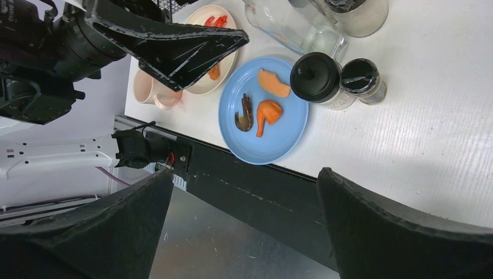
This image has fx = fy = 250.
| gripper approach offset of the black-lidded jar at <315, 72> (centimetres) | 18.4 |
| the black-lidded jar at <315, 72> L/R of the fingertips | right |
| the blue plate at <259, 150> lateral offset from jaws (centimetres) | right by 2.5 |
